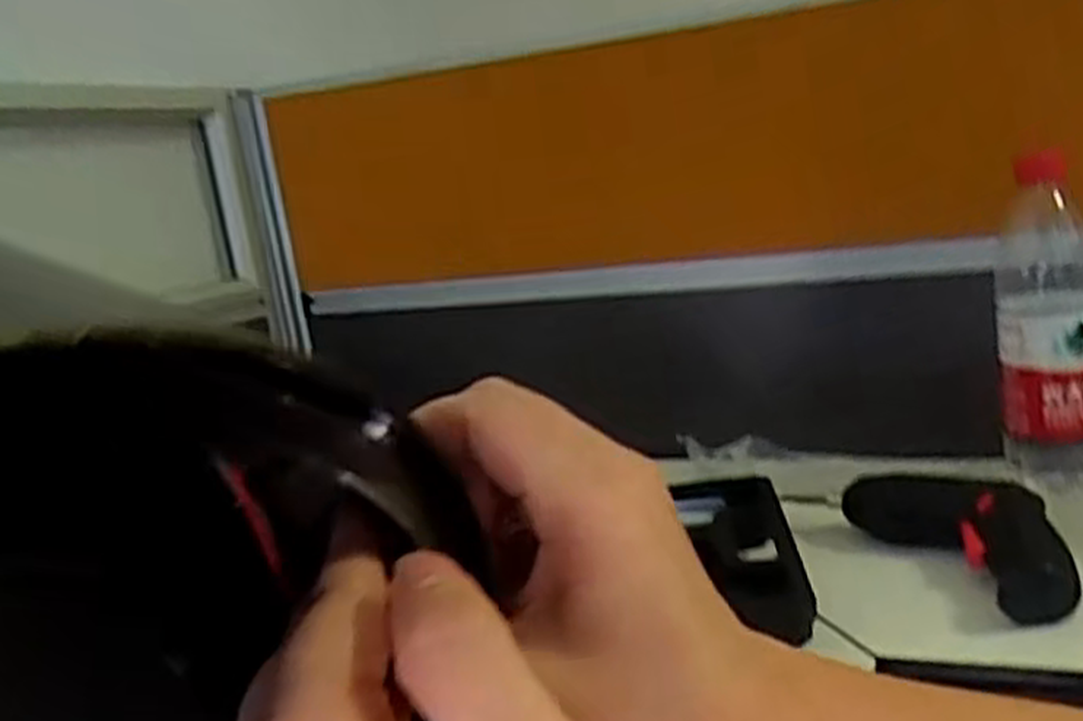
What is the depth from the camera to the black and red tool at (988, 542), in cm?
58.3
